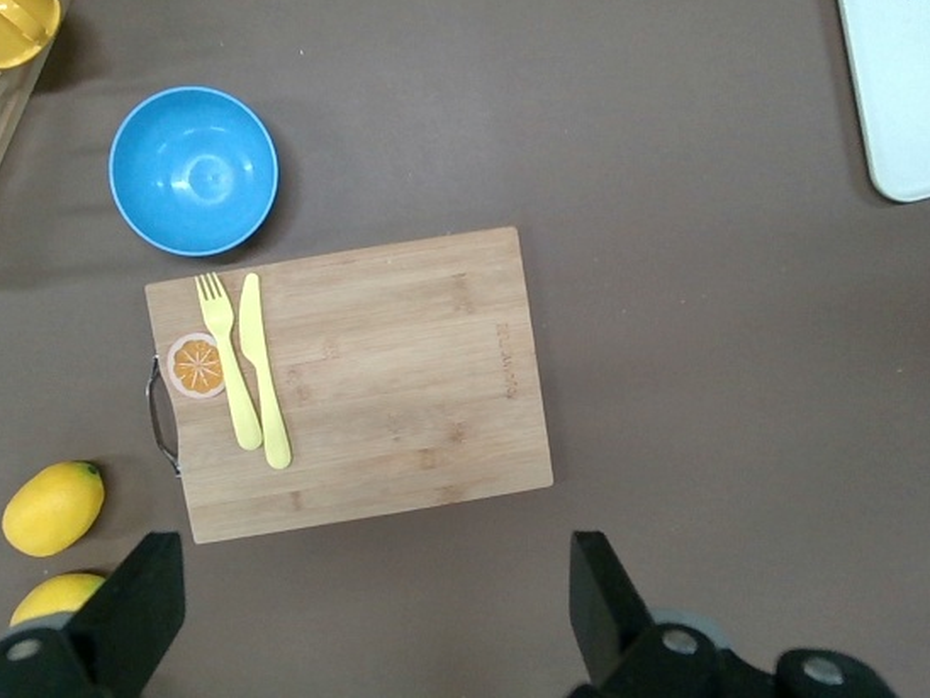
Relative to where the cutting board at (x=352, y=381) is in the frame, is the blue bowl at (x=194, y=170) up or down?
Up.
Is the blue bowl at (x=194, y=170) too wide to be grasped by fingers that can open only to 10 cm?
Yes.
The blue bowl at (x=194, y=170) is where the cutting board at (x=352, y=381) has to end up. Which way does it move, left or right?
Left.
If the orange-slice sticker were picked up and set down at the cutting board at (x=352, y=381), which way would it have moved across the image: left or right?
Right.
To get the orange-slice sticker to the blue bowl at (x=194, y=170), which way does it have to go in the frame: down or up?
Up.
